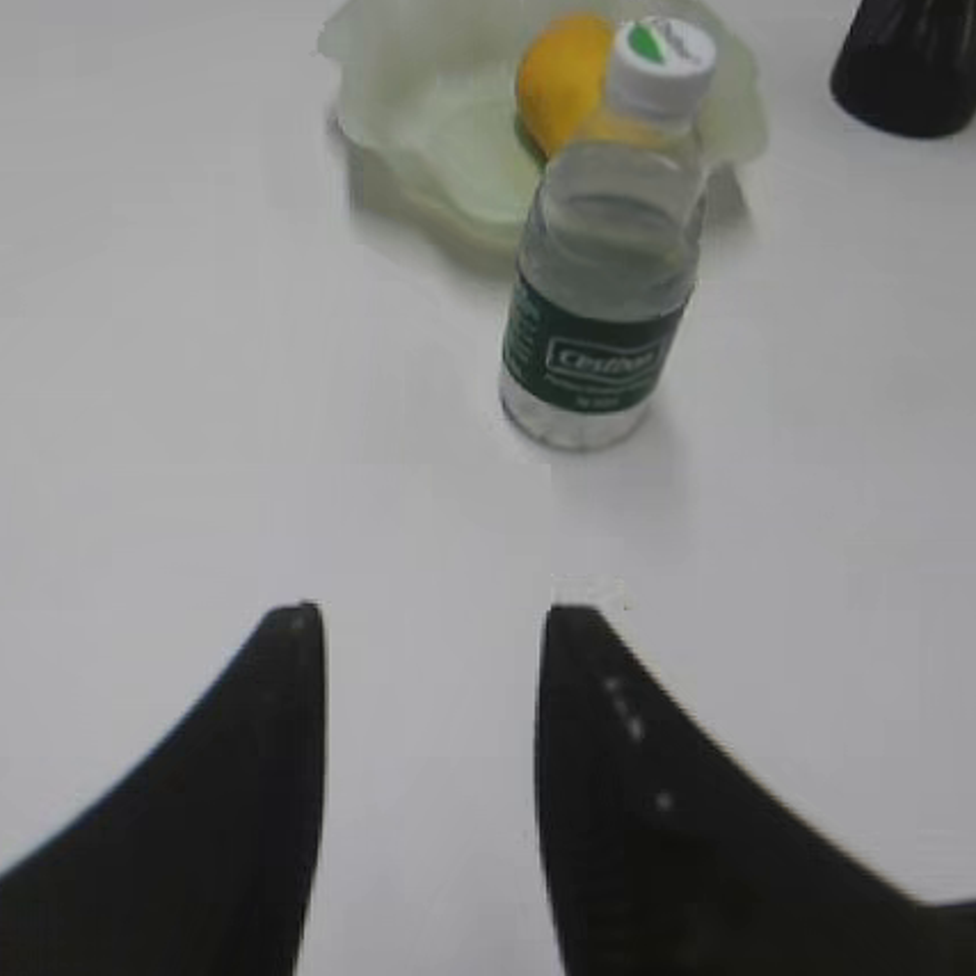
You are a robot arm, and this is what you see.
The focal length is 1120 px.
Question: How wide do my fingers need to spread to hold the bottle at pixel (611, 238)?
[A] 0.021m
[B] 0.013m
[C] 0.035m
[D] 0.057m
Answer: [D]

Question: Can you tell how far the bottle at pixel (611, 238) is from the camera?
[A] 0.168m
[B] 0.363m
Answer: [B]

